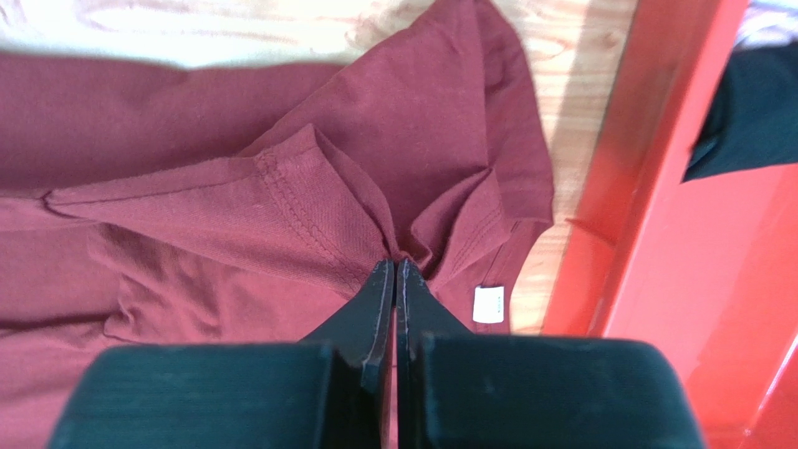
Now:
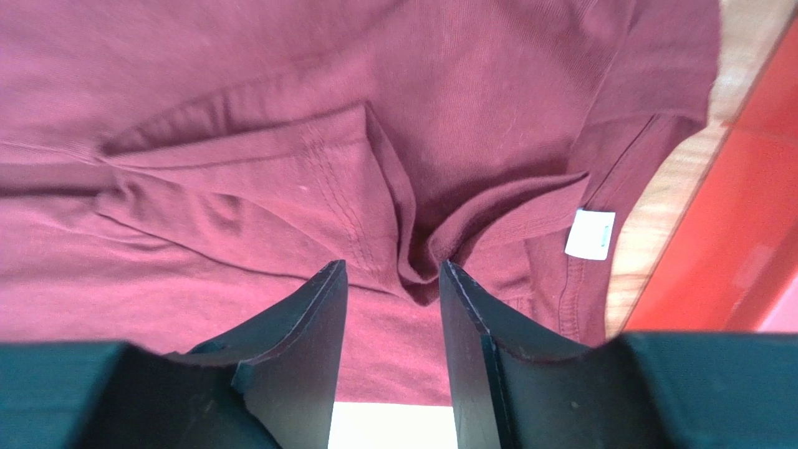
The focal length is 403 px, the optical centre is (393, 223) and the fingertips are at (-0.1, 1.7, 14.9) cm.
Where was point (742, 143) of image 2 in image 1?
[580, 233]
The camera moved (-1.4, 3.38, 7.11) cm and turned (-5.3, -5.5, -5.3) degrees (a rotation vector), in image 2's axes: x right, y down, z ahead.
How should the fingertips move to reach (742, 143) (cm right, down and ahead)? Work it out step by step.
Same point in image 1: (580, 233)
Lens distortion: small
Corrected for the turn = (580, 233) rotated by (5.3, 5.5, 5.3) degrees = (629, 215)
Shift in x = 629 - 742 = -113 px
Pixels from centre = 629 - 393 = 236 px
Depth = (focal length × move right - pixels from centre × move ahead) / shift = (403 × (-1.4) - 236 × 7.11) / (-113) = (-564.2 - 1677.96) / (-113) = -2242.16 / (-113) = 19.8 cm
Right of the camera ≈ 17.4 cm
Down from the camera ≈ -4.0 cm
Offset = (right, down, depth) - fingertips = (17.4, -4.0, 19.8) - (-0.1, 1.7, 14.9) = (17.5, -5.7, 4.9) cm
Between the fingers? no
